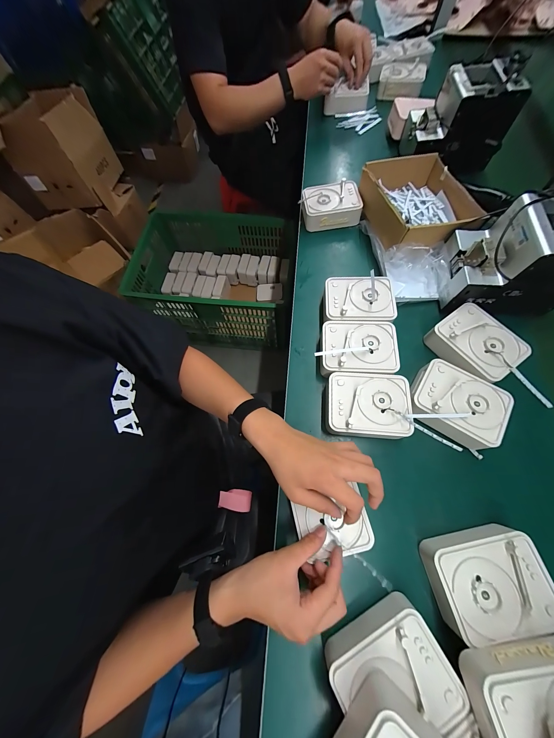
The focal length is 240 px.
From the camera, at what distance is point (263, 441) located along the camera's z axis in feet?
1.014

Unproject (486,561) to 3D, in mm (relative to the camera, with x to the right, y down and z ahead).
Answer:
(258, 238, 295)

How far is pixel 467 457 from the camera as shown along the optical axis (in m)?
0.376

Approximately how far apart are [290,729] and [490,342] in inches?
23.50

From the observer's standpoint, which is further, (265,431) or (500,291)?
(500,291)

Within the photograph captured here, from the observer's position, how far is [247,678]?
17.63 inches

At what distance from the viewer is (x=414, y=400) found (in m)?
0.373

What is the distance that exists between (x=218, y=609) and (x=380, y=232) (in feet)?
2.218

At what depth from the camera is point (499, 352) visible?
390 mm

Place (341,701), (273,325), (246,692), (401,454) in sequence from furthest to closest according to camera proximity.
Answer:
(273,325)
(246,692)
(401,454)
(341,701)

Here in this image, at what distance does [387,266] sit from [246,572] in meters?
0.555

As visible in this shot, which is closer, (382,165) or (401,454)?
(401,454)

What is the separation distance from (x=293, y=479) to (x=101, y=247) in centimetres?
150.0

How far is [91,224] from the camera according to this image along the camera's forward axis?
4.235ft

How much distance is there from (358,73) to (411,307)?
785mm

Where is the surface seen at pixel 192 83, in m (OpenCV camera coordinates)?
(-0.236, -0.799, 0.671)

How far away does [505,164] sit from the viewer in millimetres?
1102

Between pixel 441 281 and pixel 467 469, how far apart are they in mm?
334

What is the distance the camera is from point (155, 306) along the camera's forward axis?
0.993m

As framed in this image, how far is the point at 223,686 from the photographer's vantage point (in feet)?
1.498

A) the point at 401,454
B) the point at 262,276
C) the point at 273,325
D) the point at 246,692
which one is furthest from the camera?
the point at 262,276

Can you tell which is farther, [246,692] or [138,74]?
[138,74]

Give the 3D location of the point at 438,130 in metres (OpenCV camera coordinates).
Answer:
(0.374, -0.551, 0.555)
